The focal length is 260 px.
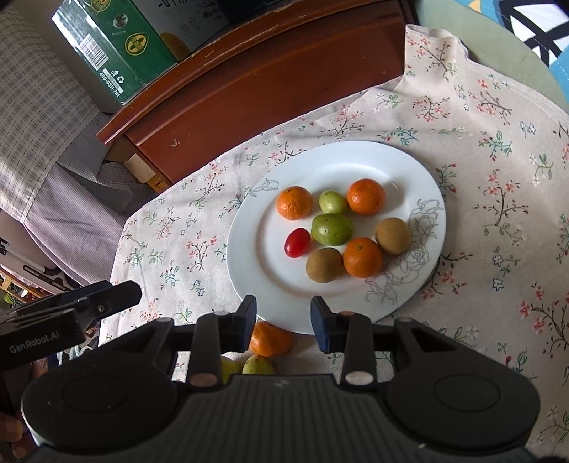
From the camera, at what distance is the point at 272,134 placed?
0.359 meters

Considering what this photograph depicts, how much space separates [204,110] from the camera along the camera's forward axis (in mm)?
323

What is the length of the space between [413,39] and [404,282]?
10.38 inches

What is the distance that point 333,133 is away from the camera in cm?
31.2

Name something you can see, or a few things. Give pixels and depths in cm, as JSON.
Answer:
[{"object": "red cherry tomato", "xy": [297, 242], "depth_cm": 22.1}, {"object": "white oval plate", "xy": [270, 285], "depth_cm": 22.2}]

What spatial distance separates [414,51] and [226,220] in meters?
0.310

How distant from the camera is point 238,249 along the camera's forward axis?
0.844ft

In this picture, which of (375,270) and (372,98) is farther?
(372,98)

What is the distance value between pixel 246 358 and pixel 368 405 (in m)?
0.180

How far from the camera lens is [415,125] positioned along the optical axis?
0.854ft

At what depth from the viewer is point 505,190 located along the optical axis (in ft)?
0.564

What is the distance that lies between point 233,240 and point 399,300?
0.168 m

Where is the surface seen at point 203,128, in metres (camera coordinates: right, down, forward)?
(-0.111, -0.159, 0.346)

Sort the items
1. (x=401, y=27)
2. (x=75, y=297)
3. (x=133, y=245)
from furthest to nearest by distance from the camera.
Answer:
1. (x=133, y=245)
2. (x=401, y=27)
3. (x=75, y=297)

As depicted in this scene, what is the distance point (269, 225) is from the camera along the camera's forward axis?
267mm

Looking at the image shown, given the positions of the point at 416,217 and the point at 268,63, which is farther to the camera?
the point at 268,63

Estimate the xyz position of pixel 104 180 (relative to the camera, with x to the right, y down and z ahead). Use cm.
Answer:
(-39.7, -13.2, 49.2)

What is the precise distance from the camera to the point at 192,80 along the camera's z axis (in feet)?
0.896
